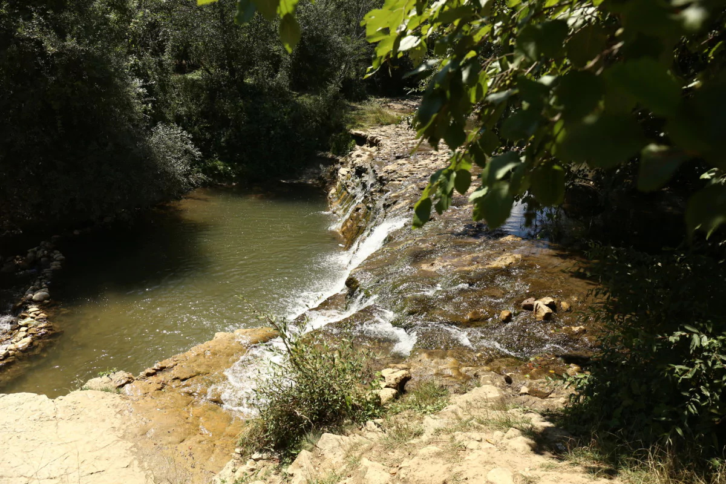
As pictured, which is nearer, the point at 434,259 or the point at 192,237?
the point at 434,259

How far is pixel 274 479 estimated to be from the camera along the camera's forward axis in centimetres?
339

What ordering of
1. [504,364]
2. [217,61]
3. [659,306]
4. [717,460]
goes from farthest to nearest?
1. [217,61]
2. [504,364]
3. [659,306]
4. [717,460]

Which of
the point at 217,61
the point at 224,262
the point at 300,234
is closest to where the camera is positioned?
the point at 224,262

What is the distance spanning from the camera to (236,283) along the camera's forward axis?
29.5ft

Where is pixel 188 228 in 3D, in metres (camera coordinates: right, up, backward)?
(-4.80, 0.36, -11.97)

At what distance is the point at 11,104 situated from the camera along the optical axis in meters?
9.09

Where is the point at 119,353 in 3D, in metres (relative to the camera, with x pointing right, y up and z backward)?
(-3.80, -1.73, -6.79)

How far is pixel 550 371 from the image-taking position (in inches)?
178

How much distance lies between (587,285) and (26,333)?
345 inches

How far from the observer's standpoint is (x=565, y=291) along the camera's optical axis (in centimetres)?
599

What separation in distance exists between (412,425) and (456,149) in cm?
287

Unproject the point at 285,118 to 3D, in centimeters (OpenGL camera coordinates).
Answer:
(-322, 512, -1802)

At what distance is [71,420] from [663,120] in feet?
19.2

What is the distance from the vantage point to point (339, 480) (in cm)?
289

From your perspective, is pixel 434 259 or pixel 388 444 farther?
pixel 434 259

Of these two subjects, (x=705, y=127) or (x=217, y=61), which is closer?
(x=705, y=127)

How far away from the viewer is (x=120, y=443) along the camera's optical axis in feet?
14.9

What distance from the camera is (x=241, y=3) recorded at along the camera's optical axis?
966 mm

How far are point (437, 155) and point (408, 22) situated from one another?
40.0 feet

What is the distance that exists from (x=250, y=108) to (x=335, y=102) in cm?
396

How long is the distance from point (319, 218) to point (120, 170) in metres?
5.44

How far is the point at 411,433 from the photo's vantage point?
3.36 meters
